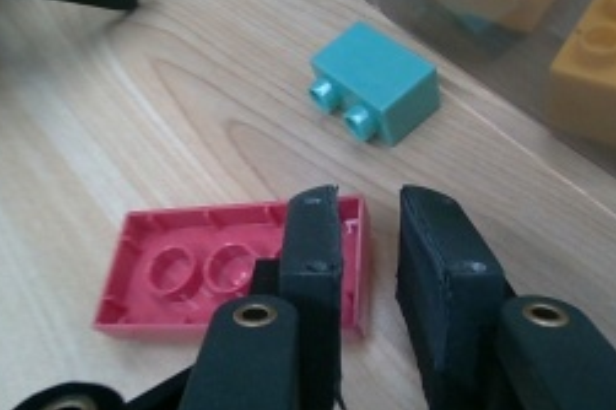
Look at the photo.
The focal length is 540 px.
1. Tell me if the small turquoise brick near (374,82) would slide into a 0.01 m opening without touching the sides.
No
